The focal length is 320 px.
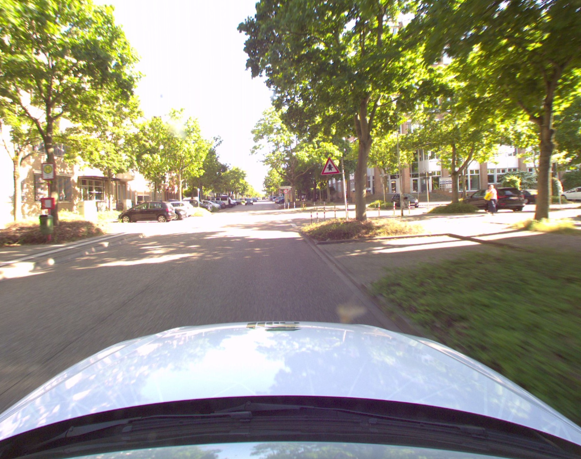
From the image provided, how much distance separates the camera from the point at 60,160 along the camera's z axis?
90.4ft

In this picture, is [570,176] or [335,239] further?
[570,176]

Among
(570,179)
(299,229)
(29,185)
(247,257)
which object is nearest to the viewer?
(247,257)

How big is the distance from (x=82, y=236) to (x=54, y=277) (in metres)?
7.61

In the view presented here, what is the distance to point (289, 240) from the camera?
11750mm

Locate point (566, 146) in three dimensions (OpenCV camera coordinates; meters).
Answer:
(18.14, -5.48, 22.44)

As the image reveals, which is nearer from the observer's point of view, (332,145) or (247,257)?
(247,257)

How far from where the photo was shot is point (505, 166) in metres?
47.3

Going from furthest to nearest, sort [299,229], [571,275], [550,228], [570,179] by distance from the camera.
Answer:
[570,179]
[299,229]
[550,228]
[571,275]

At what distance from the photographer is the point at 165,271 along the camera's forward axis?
6789 mm

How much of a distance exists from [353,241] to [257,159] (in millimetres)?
35807

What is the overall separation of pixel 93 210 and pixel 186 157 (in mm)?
10938

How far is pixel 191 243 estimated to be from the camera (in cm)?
1128

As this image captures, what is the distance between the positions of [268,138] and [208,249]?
34.9m

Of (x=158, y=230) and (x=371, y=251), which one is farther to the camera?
(x=158, y=230)

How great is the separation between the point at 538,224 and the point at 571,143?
15665 mm

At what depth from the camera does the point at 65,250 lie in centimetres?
995

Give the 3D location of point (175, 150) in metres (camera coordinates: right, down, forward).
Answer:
(-10.56, -7.13, 28.34)

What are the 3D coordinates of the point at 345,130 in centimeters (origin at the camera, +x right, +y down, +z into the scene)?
(265, -488, 1599)

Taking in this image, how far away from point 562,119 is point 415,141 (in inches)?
368

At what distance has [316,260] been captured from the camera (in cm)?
796

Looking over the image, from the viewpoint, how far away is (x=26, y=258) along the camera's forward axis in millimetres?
8675

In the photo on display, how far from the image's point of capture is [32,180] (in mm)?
24091
